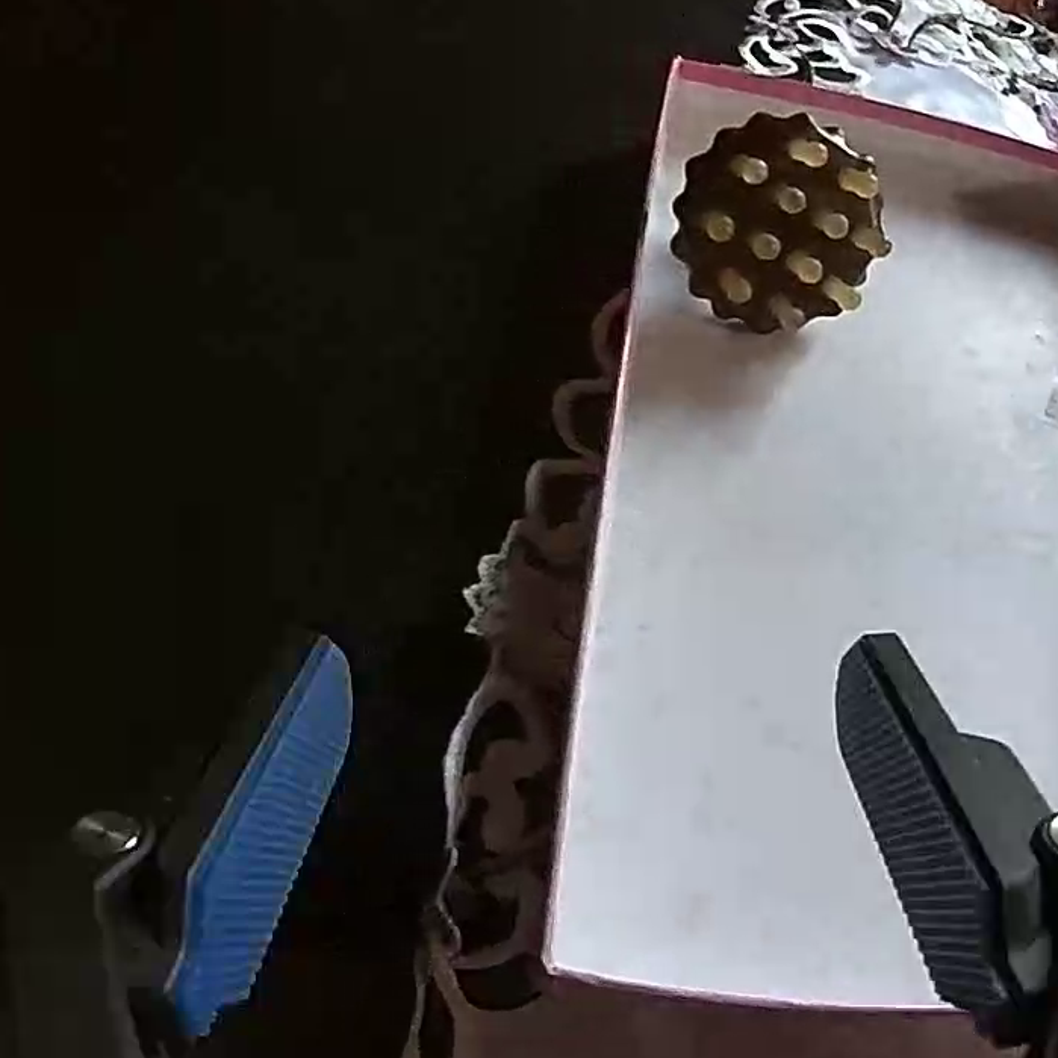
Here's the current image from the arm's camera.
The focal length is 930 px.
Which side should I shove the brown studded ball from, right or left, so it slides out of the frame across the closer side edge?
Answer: left
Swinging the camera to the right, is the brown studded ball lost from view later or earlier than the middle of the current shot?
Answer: later
